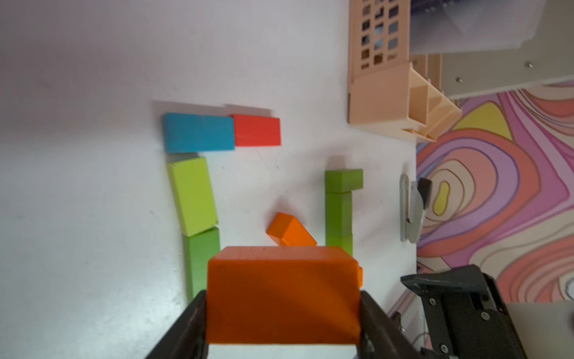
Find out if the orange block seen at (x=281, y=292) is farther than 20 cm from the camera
no
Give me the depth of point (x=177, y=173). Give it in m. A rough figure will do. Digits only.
0.18
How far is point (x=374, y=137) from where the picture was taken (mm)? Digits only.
441
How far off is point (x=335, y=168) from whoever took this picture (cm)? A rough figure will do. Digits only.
36
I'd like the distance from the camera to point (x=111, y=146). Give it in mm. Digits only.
161
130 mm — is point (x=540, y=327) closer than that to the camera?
no
